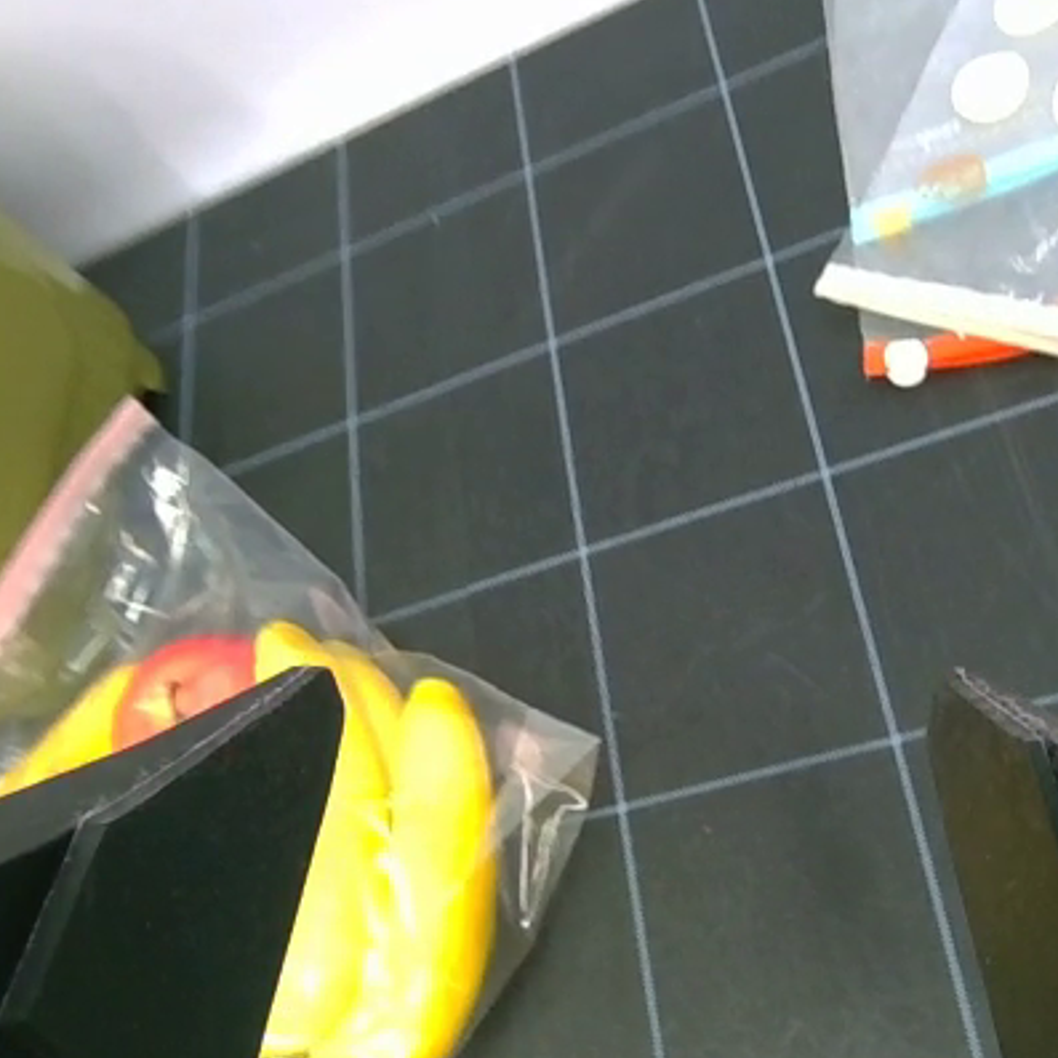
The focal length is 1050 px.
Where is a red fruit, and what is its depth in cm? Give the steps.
Location: (193, 675)
Edges: (116, 713), (252, 645)
Size in the image = √((252 - 116)² + (713 - 645)²) = 152 px
Real size ≈ 5.9 cm
Depth = focal length · real size / size in the image = 1050 · 5.9 / 152 = 40.8 cm
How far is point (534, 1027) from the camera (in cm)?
37.4
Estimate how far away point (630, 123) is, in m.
0.51
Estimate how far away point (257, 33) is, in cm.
54.3
